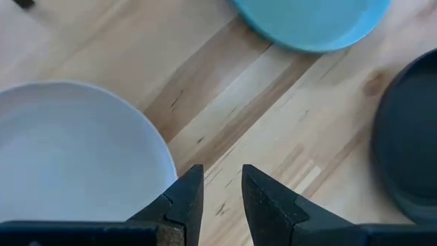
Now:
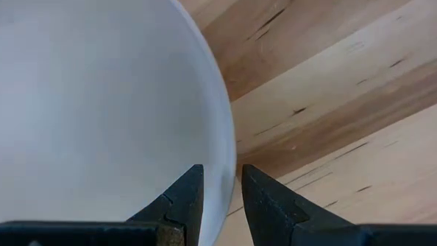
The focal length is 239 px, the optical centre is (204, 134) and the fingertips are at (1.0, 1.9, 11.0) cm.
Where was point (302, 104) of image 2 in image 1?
[201, 136]
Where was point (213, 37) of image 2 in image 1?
[150, 114]
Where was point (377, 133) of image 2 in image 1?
[240, 138]
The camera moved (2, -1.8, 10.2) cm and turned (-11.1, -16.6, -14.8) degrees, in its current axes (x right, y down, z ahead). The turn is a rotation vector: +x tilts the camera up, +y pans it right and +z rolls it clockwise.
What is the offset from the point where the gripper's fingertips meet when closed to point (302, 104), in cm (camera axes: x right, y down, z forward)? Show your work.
In image 1: (201, 136)
Lens distortion: small
Corrected for the turn = (201, 136) rotated by (11.1, 16.6, 14.8) degrees = (278, 97)
Parallax in x = 278 - 302 = -24 px
Pixels from centre = 278 - 204 = 74 px
Depth = (focal length * move right - pixels from centre * move ahead) / parallax = (239 * 2 - 74 * 10.2) / (-24) = (478 - 754.8) / (-24) = -276.8 / (-24) = 11.5 cm
Right of the camera = (x - centre x) * depth / focal length = (302 - 204) * 11.5 / 239 = 4.7 cm
Down from the camera = (y - centre y) * depth / focal length = (104 - 134) * 11.5 / 239 = -1.4 cm
Offset = (right, down, depth) - fingertips = (4.7, -1.4, 11.5) - (1.0, 1.9, 11.0) = (3.7, -3.3, 0.5) cm
Would closing now pinch that exact spot? no
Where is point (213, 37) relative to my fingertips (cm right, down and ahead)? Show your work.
In image 1: (150, 114)
Lens distortion: small, but the parallax is too slight for a reliable depth
Estimated depth ~ 10.6 cm
Right of the camera = (x - centre x) * depth / focal length = (213 - 204) * 10.6 / 239 = 0.4 cm
Down from the camera = (y - centre y) * depth / focal length = (37 - 134) * 10.6 / 239 = -4.3 cm
Offset = (right, down, depth) - fingertips = (0.4, -4.3, 10.6) - (1.0, 1.9, 11.0) = (-0.6, -6.2, -0.4) cm
Would closing now pinch that exact spot? no
